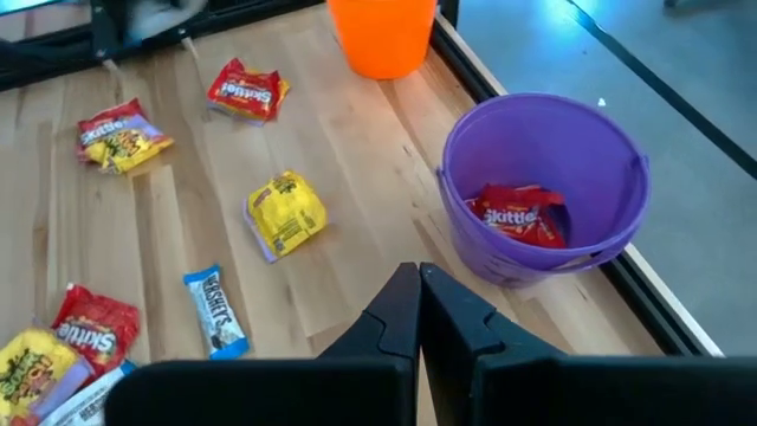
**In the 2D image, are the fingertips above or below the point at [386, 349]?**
above

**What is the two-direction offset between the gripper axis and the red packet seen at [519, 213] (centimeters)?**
right 11.4cm, down 7.0cm

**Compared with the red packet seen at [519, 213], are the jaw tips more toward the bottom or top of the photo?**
bottom

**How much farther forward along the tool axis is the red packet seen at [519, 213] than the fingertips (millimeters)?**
240mm

